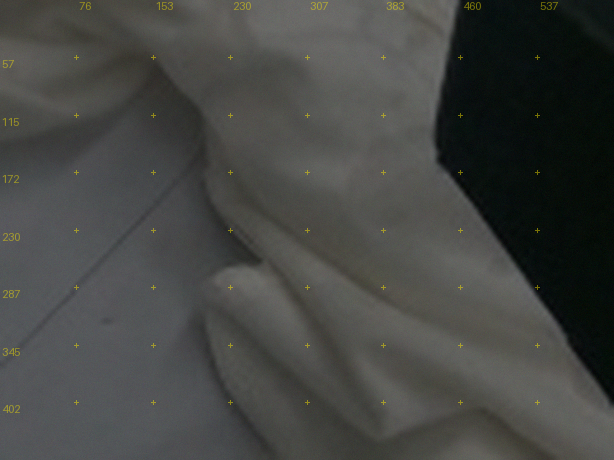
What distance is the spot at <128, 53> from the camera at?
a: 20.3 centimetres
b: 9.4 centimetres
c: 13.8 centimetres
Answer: a
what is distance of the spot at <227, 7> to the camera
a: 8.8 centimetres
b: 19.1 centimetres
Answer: b
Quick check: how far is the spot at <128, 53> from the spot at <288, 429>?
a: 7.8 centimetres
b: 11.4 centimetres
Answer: a
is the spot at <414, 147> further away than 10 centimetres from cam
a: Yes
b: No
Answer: a
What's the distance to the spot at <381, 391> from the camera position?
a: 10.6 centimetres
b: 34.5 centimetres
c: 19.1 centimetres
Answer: c
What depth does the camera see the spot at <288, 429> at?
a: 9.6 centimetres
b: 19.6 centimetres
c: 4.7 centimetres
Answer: b
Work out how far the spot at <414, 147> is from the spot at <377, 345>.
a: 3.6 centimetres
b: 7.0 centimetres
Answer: a
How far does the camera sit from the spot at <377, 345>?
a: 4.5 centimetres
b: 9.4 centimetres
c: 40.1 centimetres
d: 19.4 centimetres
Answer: d
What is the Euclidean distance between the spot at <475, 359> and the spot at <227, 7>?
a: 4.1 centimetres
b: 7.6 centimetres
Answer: b
